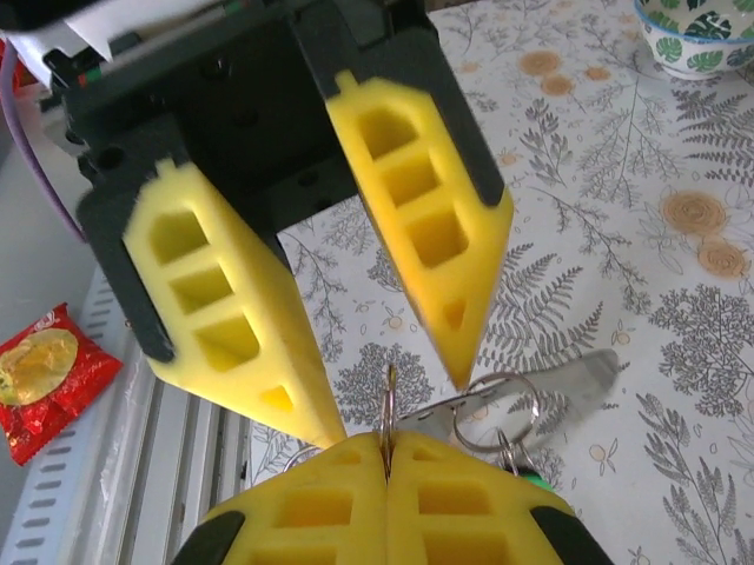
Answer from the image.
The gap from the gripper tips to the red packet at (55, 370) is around 32.4 cm.
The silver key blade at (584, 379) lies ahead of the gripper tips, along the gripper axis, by 15.2 cm.
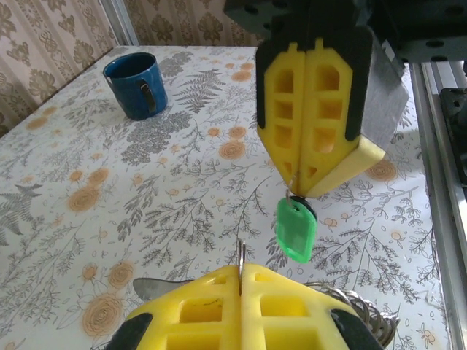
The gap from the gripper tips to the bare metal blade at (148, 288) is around 23.6 cm.
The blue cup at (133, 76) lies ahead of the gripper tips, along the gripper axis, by 39.3 cm.
